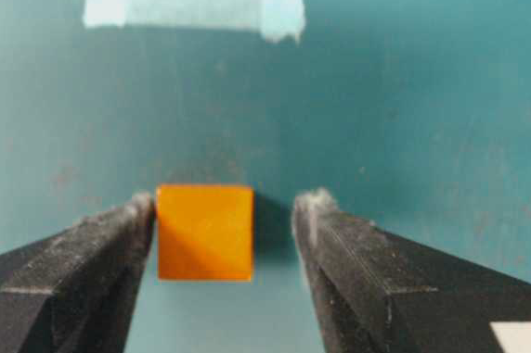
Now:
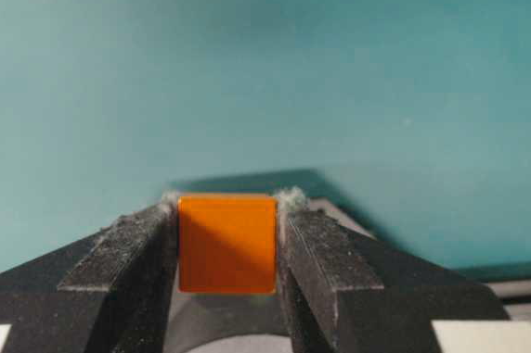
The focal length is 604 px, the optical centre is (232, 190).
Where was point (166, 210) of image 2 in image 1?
moved
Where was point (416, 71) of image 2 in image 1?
out of view
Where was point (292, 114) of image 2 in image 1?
out of view
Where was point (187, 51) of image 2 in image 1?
out of view
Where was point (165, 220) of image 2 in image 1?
on the gripper
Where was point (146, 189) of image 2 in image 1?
out of view
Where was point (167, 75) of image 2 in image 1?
out of view
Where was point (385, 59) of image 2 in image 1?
out of view
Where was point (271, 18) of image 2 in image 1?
out of view
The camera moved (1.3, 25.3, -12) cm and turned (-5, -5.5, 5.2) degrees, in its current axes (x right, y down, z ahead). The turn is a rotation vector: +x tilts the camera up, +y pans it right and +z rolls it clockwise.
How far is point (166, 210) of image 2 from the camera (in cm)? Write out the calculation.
In image 1: it moved, so can't triangulate
Depth ≈ 14.0 cm
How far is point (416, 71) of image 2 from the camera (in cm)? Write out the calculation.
In image 1: out of view, so can't triangulate
Depth ≈ 28.4 cm
